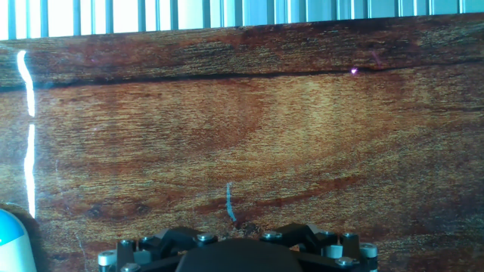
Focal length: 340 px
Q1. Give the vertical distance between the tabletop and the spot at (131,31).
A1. Its height is 0.0 inches.

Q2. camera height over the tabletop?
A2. It's 16.7 inches up.

